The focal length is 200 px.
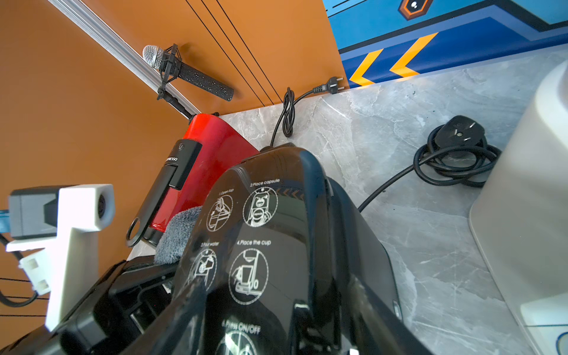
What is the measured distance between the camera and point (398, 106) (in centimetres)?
37.4

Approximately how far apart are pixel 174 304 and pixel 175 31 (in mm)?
632

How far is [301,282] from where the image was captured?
0.081 meters

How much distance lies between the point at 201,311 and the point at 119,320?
102mm

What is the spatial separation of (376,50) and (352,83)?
8.6 cm

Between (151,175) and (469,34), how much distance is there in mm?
890

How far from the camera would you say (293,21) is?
0.402 m

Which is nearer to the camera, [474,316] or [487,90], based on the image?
[474,316]

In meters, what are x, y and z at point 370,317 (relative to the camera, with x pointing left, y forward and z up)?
(-0.032, 0.069, -0.047)

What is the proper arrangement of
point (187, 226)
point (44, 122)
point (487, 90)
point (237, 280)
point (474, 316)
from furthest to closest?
1. point (44, 122)
2. point (487, 90)
3. point (474, 316)
4. point (187, 226)
5. point (237, 280)

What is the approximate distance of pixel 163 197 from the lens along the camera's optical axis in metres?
0.271

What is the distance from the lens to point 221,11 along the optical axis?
0.434 meters

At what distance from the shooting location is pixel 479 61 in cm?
33.4

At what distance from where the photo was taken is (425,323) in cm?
22.5

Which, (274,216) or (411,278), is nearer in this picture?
(274,216)

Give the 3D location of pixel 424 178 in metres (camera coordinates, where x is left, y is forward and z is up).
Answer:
(-0.202, 0.273, -0.007)

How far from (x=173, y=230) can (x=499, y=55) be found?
55.1 cm

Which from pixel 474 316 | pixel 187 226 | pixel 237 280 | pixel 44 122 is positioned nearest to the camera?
pixel 237 280

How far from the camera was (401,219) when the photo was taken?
285mm

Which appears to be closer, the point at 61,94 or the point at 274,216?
the point at 274,216

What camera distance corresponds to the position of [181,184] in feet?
0.918

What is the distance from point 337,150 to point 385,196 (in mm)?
128

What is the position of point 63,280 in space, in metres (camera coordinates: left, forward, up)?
(0.145, 0.134, -0.068)
